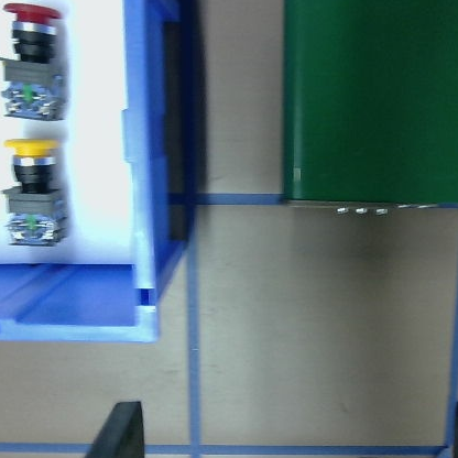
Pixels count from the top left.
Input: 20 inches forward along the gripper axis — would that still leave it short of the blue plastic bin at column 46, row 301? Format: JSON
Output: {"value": false}
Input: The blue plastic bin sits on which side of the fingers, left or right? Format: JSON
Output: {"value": "left"}
